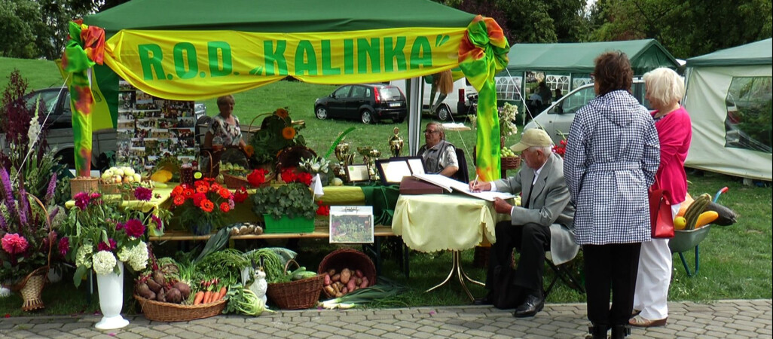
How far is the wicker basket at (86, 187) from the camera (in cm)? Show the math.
Opposite edges: (70, 189), (99, 181)
Actual span ≈ 22.4 cm
Span in the image = √((99 - 70)² + (189 - 181)²) = 30 px
Focal length ≈ 740 px
Depth = focal length · actual span / span in the image = 740 · 22.4 / 30 = 552.5 cm
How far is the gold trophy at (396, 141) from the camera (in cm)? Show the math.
Opposite edges: (393, 127), (401, 153)
Actual span ≈ 25.4 cm
Span in the image = √((401 - 393)² + (153 - 127)²) = 27 px
Depth = focal length · actual span / span in the image = 740 · 25.4 / 27 = 696.1 cm
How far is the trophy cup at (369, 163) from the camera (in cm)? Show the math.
Opposite edges: (364, 146), (378, 179)
Actual span ≈ 34.0 cm
Span in the image = √((378 - 364)² + (179 - 146)²) = 36 px
Depth = focal length · actual span / span in the image = 740 · 34.0 / 36 = 698.9 cm
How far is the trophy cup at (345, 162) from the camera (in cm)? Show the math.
Opposite edges: (348, 142), (339, 174)
Actual span ≈ 31.4 cm
Span in the image = √((348 - 339)² + (174 - 142)²) = 33 px
Depth = focal length · actual span / span in the image = 740 · 31.4 / 33 = 704.1 cm
